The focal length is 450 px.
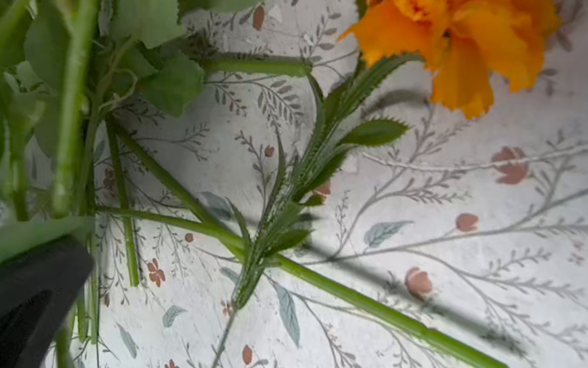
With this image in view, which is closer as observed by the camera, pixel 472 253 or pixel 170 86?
pixel 472 253

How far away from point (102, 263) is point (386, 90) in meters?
0.270

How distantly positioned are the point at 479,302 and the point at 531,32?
0.309 ft

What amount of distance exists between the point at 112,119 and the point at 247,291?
0.150 meters

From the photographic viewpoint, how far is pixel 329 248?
210 millimetres

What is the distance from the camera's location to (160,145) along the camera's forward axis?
0.281 meters

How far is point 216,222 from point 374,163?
108 millimetres

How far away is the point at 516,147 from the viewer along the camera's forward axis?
15.1 cm

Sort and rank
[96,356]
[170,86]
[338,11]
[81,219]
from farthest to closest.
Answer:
[96,356] → [170,86] → [338,11] → [81,219]

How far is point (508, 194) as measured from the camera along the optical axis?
0.511 ft

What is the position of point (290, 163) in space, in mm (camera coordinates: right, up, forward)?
(-2, 10, 216)

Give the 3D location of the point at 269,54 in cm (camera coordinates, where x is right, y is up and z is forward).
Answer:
(-1.2, 5.8, 21.2)

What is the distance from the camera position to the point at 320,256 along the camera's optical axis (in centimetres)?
21.4

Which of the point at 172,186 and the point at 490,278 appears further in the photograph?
the point at 172,186

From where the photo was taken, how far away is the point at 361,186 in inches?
7.58

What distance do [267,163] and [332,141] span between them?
4.5 centimetres

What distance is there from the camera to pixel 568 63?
0.137 meters

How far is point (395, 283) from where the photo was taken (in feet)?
0.627

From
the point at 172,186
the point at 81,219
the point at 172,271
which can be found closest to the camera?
the point at 81,219

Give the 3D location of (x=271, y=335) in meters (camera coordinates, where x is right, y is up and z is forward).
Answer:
(-0.012, -0.073, 0.245)

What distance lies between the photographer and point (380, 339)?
0.201 meters

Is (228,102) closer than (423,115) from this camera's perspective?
No

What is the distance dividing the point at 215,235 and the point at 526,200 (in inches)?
6.14
